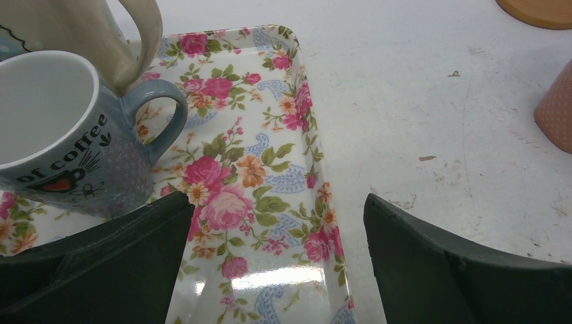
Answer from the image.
Turning the picture 90 degrees anticlockwise into portrait, which half would hold the blue cup, the top or bottom?
Bottom
To get the blue cup centred in the shot as soon as possible, should the camera turn left or right?
Left
Moving sideways at a steady speed, the orange coaster at (531, 15) would exit the picture slowest by heading which way, left or right?
Left
If the centre marker had to be moved to sit on the orange coaster at (531, 15), should the marker go right or left?
Right
